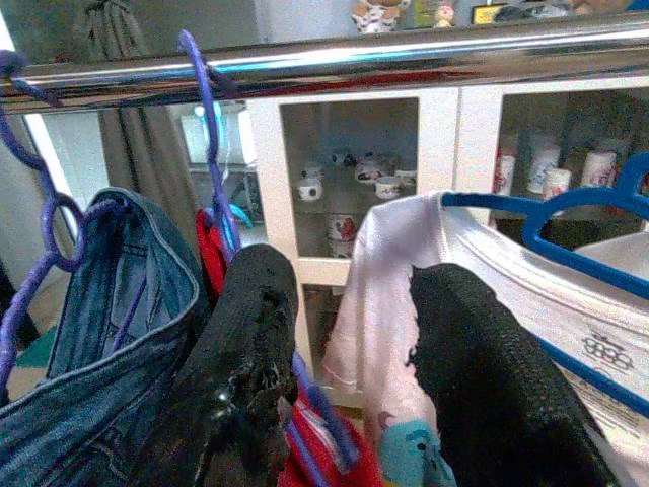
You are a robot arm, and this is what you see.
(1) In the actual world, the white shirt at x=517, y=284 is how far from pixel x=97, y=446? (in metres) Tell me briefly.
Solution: The distance of the white shirt at x=517, y=284 from pixel x=97, y=446 is about 0.25 m.
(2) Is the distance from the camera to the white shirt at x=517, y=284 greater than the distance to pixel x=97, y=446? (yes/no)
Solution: yes
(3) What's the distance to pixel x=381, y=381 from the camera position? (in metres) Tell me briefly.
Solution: The distance between the lens and pixel x=381, y=381 is 0.43 m.
